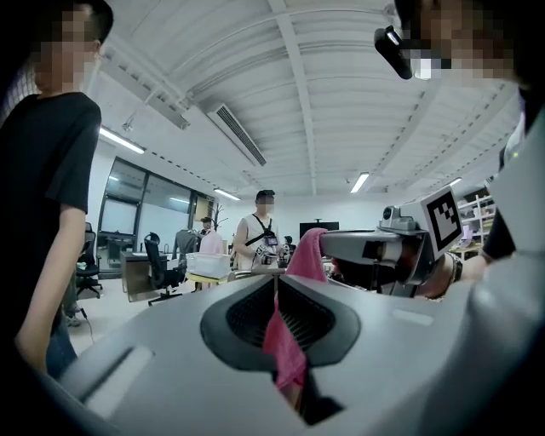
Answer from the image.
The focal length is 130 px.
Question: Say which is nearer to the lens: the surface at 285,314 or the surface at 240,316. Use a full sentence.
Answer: Out of the surface at 285,314 and the surface at 240,316, closest to the camera is the surface at 240,316.

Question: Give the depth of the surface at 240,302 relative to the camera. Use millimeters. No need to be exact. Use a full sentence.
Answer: From the viewpoint of this photo, the surface at 240,302 is 67 millimetres away.

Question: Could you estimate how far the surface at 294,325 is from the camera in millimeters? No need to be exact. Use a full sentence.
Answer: The surface at 294,325 sits 81 millimetres from the camera.

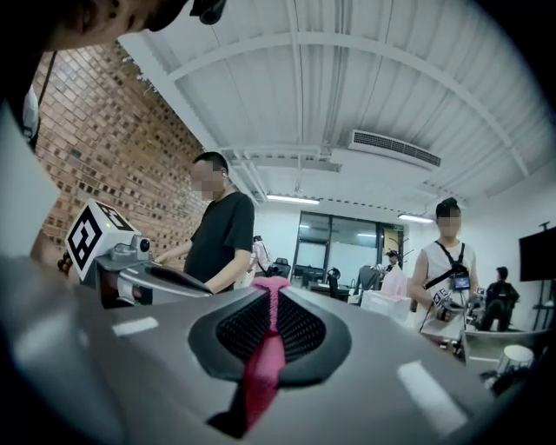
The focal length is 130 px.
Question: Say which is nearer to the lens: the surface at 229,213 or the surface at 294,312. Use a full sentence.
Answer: Out of the surface at 229,213 and the surface at 294,312, closest to the camera is the surface at 294,312.

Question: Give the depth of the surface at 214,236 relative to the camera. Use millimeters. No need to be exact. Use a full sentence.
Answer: From the viewpoint of this photo, the surface at 214,236 is 589 millimetres away.

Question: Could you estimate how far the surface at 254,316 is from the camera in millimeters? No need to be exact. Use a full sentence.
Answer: The surface at 254,316 sits 79 millimetres from the camera.

